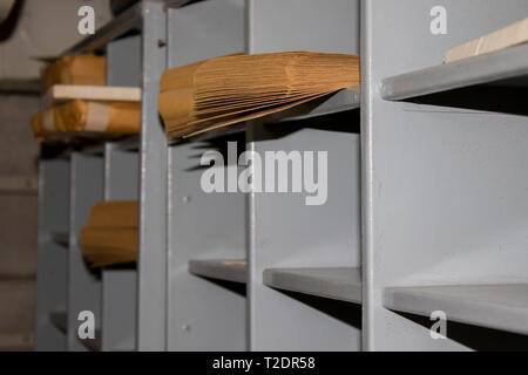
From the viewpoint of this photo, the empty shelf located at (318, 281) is 179.1 cm away.
